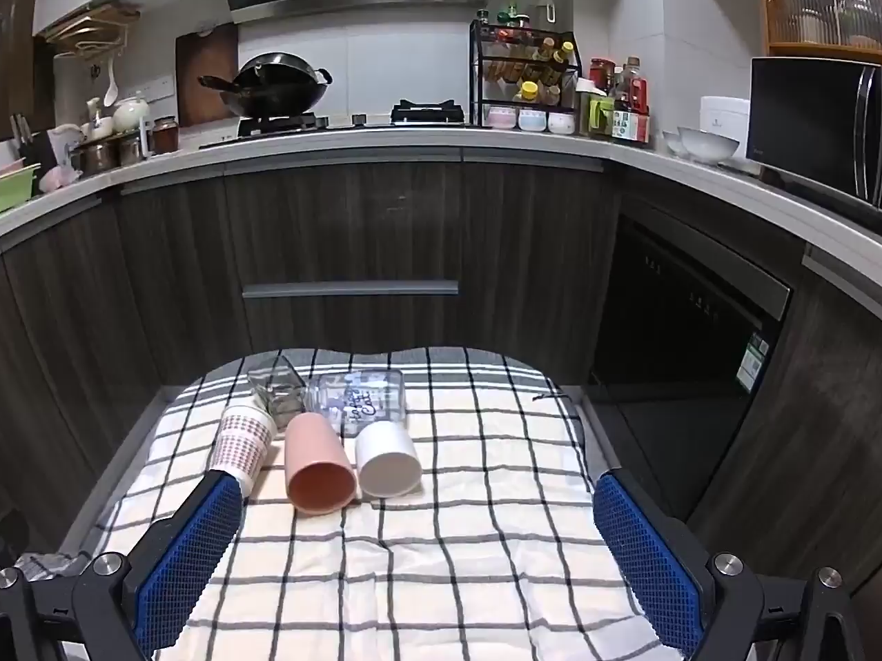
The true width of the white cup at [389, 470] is 6.1 centimetres.
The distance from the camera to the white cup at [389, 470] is 42.4 centimetres.
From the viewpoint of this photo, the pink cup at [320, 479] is 43.5 centimetres away.
